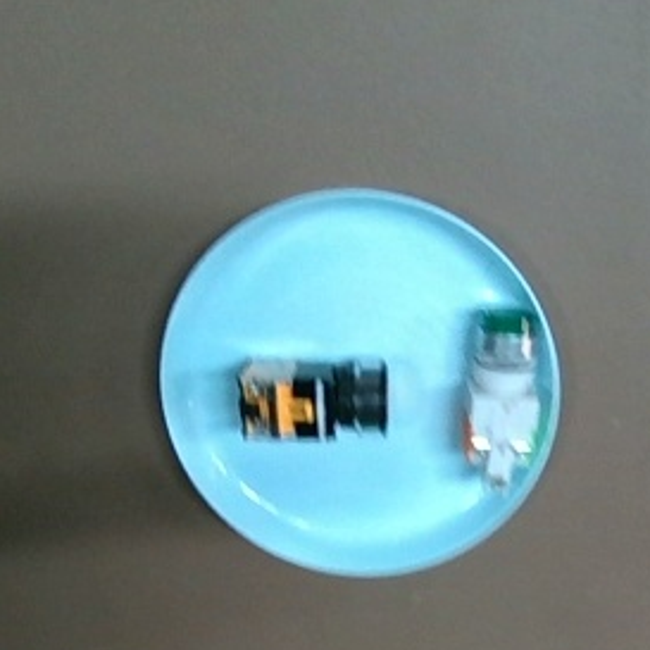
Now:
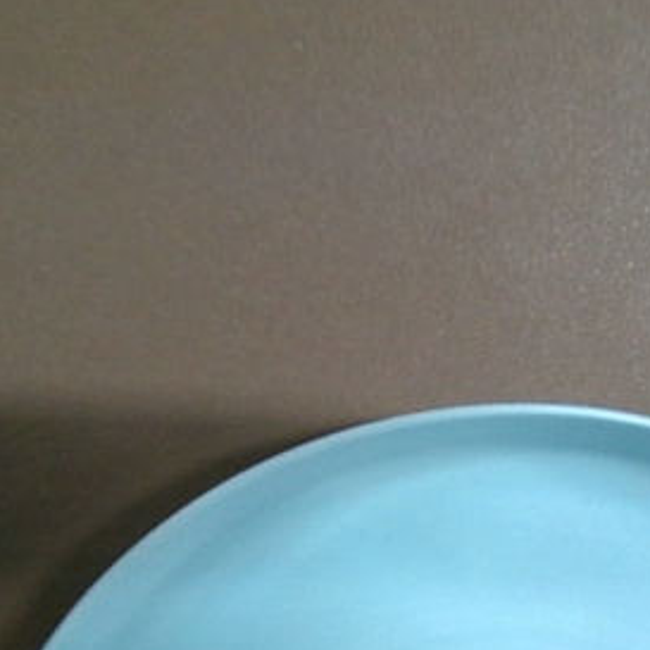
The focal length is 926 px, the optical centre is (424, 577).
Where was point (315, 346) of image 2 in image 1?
[256, 174]
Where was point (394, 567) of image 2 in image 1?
[299, 260]
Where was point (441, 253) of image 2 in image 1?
[298, 131]
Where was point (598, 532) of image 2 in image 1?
[374, 237]
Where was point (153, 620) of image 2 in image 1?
[212, 290]
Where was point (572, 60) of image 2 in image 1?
[335, 47]
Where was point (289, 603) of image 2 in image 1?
[261, 278]
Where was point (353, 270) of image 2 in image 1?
[265, 142]
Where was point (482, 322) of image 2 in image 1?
[318, 156]
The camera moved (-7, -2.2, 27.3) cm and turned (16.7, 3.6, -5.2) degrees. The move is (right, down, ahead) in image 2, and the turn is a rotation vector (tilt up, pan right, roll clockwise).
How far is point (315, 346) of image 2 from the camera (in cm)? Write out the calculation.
Same point in image 1: (256, 174)
Lens distortion: small
Corrected for the turn = (256, 174) rotated by (-16.7, -3.6, 5.2) degrees = (234, 448)
Disparity in y = 448 − 346 = 102 px
Pixels from centre = 448 − 577 = -129 px
Depth = (focal length × move down − pixels from centre × move ahead) / disparity = (926 × (-2.2) − (-129) × 27.3) / 102 = (-2037.2 − (-3521.7)) / 102 = 1484.5 / 102 = 14.6 cm
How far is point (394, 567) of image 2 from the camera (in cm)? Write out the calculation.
Same point in image 1: (299, 260)
Lens distortion: small
Corrected for the turn = (299, 260) rotated by (-16.7, -3.6, 5.2) degrees = (264, 528)
Disparity in x = 264 − 394 = -130 px
Pixels from centre = 264 − 424 = -160 px
Depth = (focal length × move right − pixels from centre × move ahead) / disparity = (926 × (-7) − (-160) × 27.3) / (-130) = (-6482 − (-4368)) / (-130) = -2114 / (-130) = 16.3 cm
